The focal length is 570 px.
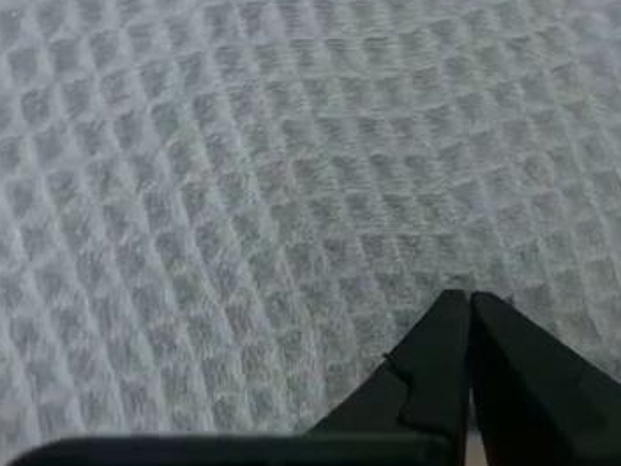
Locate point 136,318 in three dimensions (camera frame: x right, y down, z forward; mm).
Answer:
(-29, 15, 107)

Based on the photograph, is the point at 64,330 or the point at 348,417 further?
the point at 64,330

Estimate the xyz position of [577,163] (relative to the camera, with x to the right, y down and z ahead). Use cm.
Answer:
(5.1, -1.3, 10.2)

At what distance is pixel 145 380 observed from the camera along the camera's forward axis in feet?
0.34

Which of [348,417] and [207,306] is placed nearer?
[348,417]

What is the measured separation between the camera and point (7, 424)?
0.350 feet

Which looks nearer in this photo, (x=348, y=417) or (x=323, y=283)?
(x=348, y=417)

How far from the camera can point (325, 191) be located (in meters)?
0.11

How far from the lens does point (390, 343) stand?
102 mm

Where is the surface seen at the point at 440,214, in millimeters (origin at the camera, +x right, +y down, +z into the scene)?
(24, -3, 104)

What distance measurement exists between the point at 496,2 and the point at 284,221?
0.06m

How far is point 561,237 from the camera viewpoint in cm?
10.0

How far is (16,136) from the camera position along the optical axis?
0.369 ft

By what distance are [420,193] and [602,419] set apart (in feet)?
0.18

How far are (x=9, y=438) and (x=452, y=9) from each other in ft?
0.36

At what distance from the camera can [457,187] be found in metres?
0.10

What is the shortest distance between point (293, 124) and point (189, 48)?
2.4cm

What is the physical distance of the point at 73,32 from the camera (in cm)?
11.3

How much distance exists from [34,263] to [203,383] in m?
0.04

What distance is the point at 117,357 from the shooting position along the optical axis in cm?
10.6

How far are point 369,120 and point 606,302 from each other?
5.5 centimetres
